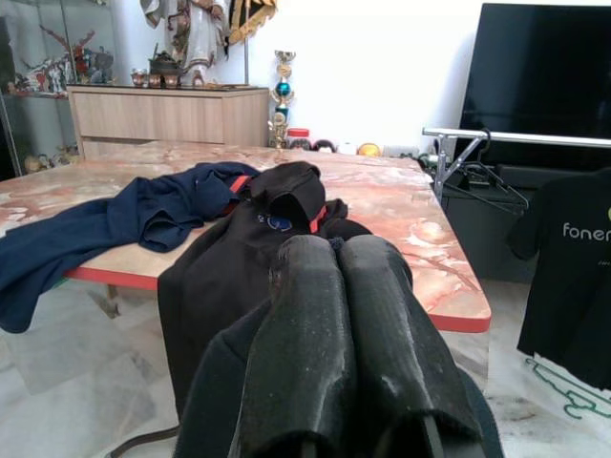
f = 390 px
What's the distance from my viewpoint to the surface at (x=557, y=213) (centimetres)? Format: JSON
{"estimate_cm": 103.1}
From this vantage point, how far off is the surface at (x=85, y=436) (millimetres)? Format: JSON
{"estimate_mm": 948}
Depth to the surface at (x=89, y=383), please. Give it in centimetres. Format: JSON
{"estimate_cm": 108.9}
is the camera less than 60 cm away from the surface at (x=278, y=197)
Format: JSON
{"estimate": true}
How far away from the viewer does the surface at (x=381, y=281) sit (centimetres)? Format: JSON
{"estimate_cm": 7.2}
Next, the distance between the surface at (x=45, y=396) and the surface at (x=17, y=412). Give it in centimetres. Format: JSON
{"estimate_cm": 6.3}
